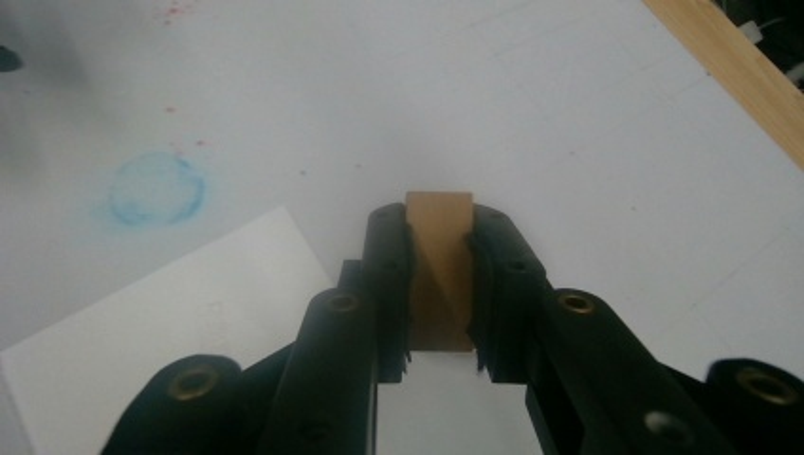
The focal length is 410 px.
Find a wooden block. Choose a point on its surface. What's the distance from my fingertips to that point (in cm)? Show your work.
Where the fingertips would meet: at (433, 251), depth ≈ 11.2 cm
Wooden block: at (438, 211), depth ≈ 9.3 cm
Forward = object depth - fingertip depth = 9.3 - 11.2 = -1.9 cm
Right of the fingertips ≈ 0.0 cm
Down from the fingertips ≈ -1.0 cm
Total distance = √(forward² + right² + down²) = √((-1.9)² + 0.0² + (-1.0)²) = 2.1 cm
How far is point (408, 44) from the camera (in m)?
0.287
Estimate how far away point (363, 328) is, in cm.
6.6
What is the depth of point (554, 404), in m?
0.066
